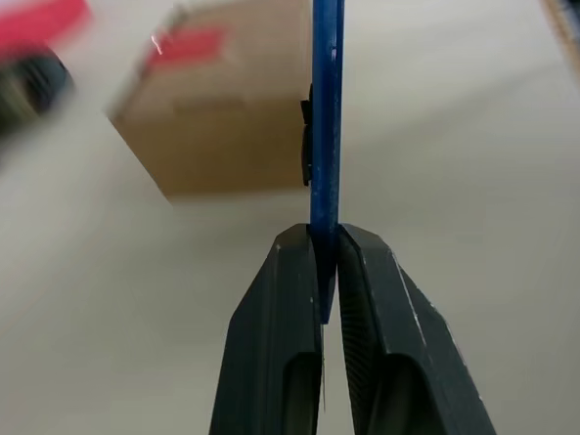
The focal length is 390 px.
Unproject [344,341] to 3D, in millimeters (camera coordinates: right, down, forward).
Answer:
(11, 26, 80)

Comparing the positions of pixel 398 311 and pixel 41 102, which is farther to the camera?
pixel 41 102

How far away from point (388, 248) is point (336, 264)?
0.052ft

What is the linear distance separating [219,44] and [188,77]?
3.7cm

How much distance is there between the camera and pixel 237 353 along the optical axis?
0.062 meters

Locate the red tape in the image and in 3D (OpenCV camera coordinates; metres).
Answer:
[186, 48], at (-0.060, -0.098, 0.222)

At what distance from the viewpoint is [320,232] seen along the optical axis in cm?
8.9

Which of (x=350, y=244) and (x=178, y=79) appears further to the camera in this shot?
(x=178, y=79)

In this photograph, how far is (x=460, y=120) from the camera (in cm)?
21.9

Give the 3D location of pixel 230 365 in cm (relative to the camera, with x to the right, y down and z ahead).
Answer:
(-0.9, 2.3, 6.0)

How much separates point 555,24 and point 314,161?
0.303m

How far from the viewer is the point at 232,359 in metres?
0.061

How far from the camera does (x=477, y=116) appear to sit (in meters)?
0.219

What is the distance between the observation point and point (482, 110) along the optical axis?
22.2cm

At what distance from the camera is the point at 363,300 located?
2.65 inches

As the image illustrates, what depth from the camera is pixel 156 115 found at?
0.183 metres

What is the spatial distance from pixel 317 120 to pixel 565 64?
24.7 centimetres

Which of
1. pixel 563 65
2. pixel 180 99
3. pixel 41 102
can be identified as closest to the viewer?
pixel 180 99
